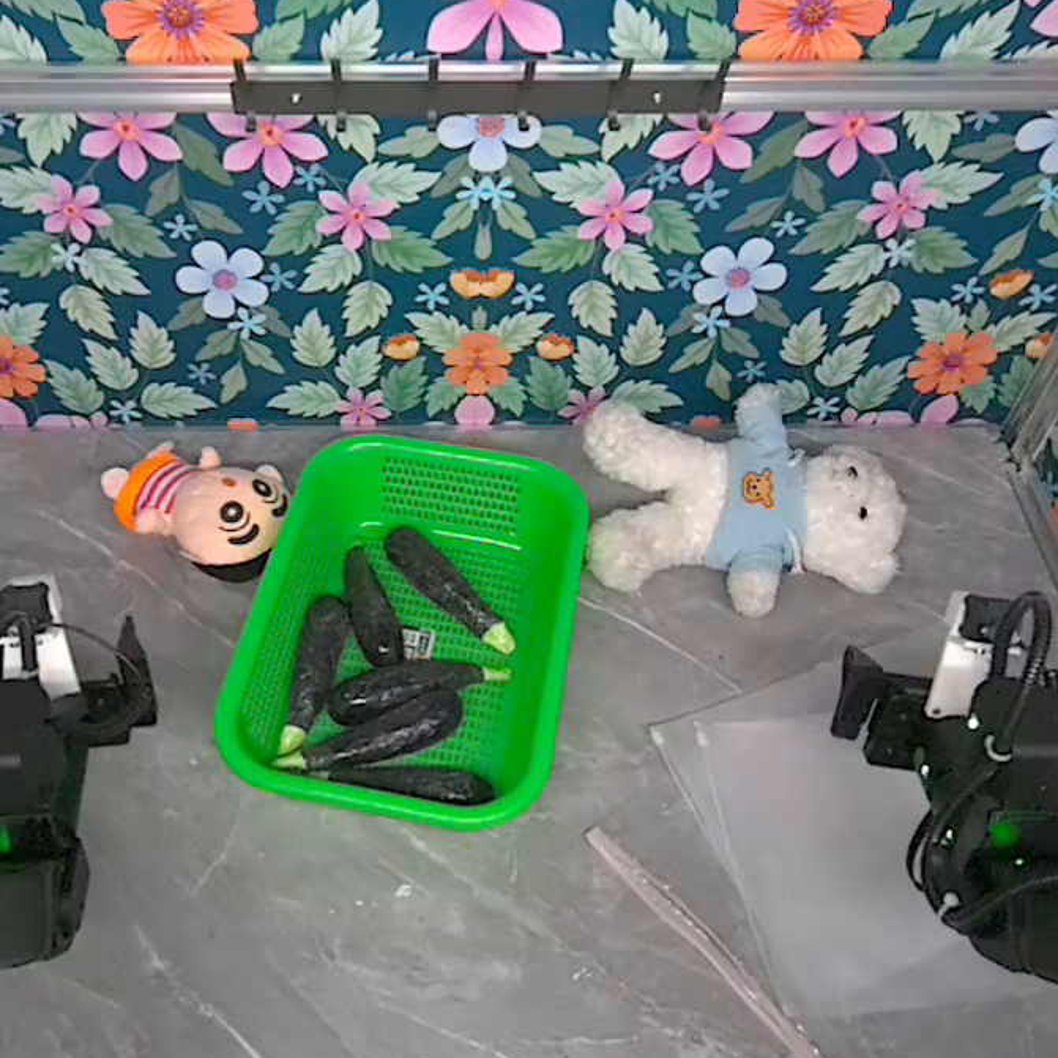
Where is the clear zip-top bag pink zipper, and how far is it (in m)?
(748, 983), 0.861 m
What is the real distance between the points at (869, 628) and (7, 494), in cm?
85.5
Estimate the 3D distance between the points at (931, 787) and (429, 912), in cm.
38.0
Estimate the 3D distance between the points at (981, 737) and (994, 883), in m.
0.09
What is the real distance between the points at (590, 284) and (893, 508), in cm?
35.5
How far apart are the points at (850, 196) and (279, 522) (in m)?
0.60
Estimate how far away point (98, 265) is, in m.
1.10
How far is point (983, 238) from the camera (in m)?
1.08
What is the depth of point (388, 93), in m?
0.94
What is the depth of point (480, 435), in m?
1.23
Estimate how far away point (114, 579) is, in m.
1.10
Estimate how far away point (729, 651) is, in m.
1.05
